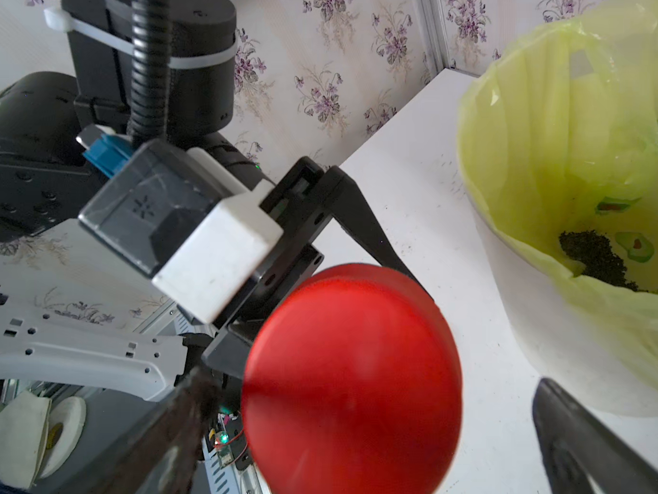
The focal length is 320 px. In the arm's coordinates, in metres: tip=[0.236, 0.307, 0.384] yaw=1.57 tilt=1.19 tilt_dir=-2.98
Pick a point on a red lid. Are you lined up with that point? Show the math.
Red lid: at (351, 392)
Where the gripper would land if it went straight down: (368, 396)
Error right in the image ≈ -0.004 m
Error up in the image ≈ 0.001 m
Image right, in the arm's axes = (cos(yaw), sin(yaw)) = (cos(1.57), sin(1.57)) = (0.001, 1.000)
Image up, in the arm's axes = (-sin(yaw), cos(yaw)) = (-1.000, 0.001)
Move = error right × image right + error up × image up = -0.004 × (0.001, 1.000) + 0.001 × (-1.000, 0.001) = (-0.001, -0.004) m
Target = tip + move = (0.236, 0.307) + (-0.001, -0.004) = (0.235, 0.303) m
Length of the move = √((-0.001)² + (-0.004)²) = 0.004 m
Lined up (within 0.02 m)? 0.004 < 0.02, so yes
